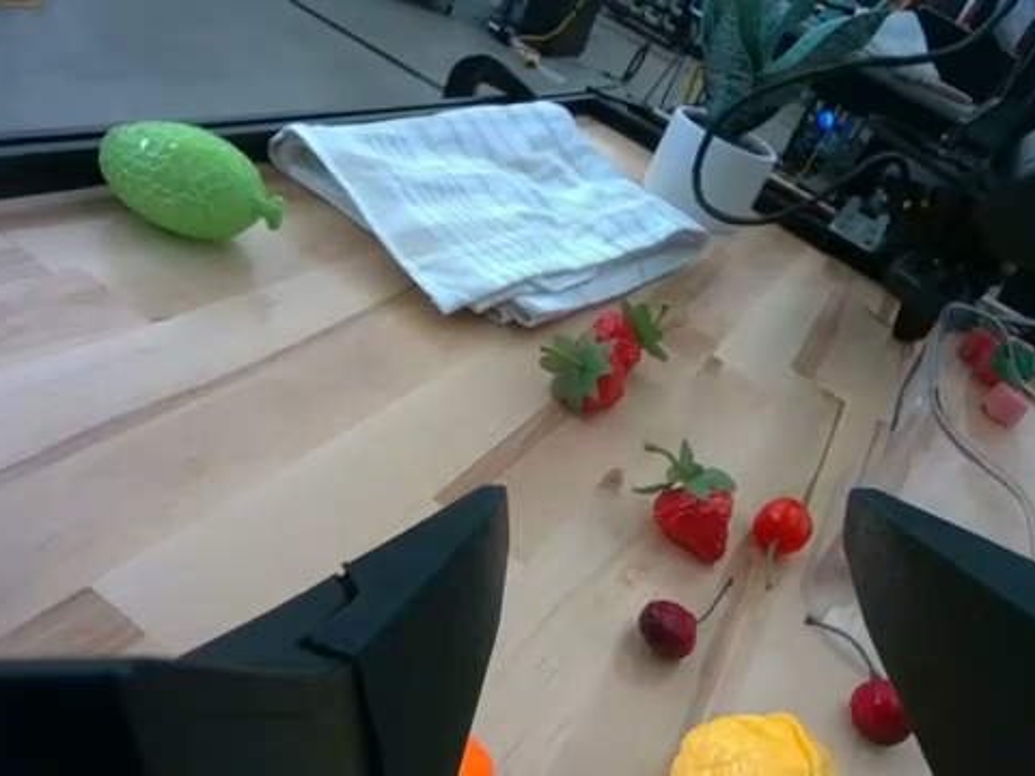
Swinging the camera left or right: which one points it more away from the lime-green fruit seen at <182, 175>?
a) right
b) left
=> a
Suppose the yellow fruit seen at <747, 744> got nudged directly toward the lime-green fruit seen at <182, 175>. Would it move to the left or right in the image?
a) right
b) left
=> b
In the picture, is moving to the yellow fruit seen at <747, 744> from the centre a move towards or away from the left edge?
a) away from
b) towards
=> a
